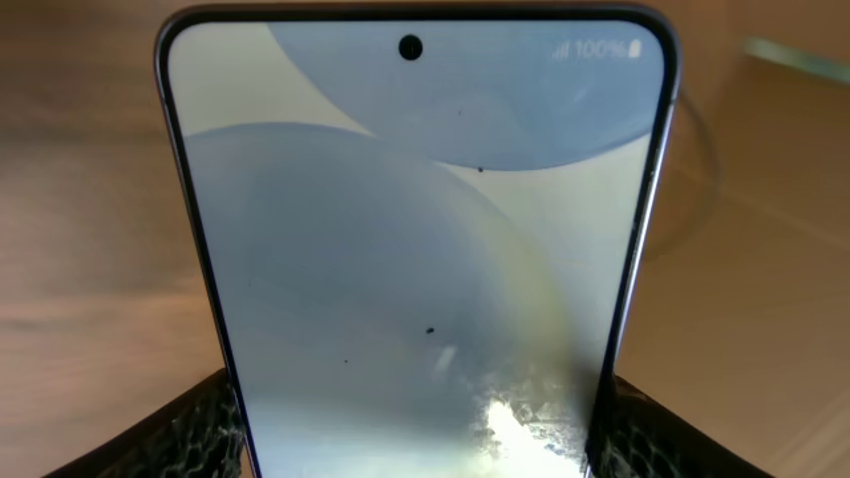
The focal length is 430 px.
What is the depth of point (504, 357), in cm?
8.0
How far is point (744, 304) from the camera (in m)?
0.740
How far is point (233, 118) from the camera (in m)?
0.064
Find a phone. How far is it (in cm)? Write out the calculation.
Pixel: (417, 141)
Opposite edges: (197, 240), (642, 240)
Size in the image = 642 − 197 = 445 px
Physical size ≈ 7.4 cm
Distance from the camera = focal length × physical size / size in the image = 430 × 7.4 / 445 = 7.2 cm
